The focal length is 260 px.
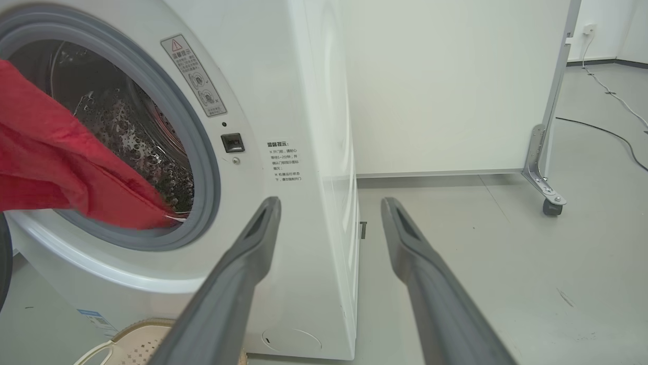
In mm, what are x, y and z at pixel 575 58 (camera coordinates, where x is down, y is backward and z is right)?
(-1224, -2549, 2488)

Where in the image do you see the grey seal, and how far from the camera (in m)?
(208, 165), 0.300 m

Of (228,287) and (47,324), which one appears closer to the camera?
(228,287)

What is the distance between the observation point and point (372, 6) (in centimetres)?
72.3

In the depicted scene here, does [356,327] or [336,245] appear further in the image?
[356,327]

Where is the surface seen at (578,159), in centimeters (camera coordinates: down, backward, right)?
(-9.2, -101.3, 101.0)

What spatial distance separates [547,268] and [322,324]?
582 millimetres

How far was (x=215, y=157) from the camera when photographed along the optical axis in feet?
0.975

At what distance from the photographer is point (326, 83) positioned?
326mm

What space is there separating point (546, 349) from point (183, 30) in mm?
740

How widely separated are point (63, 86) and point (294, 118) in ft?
1.285

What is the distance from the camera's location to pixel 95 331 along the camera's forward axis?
59.5 cm

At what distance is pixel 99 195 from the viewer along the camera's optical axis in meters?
0.297

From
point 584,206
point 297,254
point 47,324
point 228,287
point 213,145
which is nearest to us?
point 228,287

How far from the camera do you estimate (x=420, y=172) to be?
0.941 m

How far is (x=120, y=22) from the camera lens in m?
0.240

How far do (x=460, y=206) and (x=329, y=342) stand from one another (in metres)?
0.650

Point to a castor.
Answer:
[551, 207]

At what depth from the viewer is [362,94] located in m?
0.839
